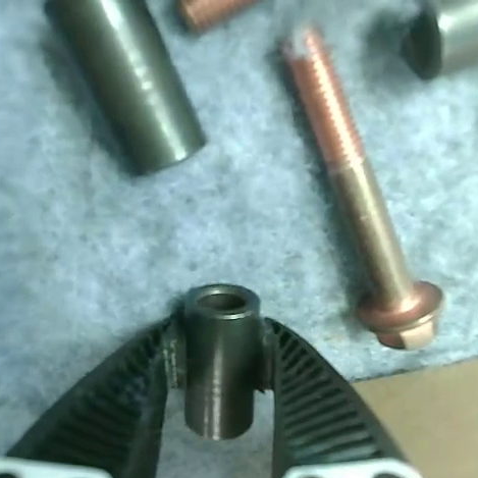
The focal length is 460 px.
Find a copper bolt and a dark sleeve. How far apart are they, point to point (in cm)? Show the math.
Copper bolt: at (363, 204), depth ≈ 9.8 cm
Dark sleeve: at (221, 358), depth ≈ 10.2 cm
Offset in the image plane ≈ 4.5 cm
Depth offset = 10.2 - 9.8 = 0.4 cm
Distance = √(offset in the image plane² + depth offset²) = √(4.5² + 0.4²) = 4.5 cm
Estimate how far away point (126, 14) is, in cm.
7.8
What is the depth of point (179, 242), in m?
0.107
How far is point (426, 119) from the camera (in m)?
0.099
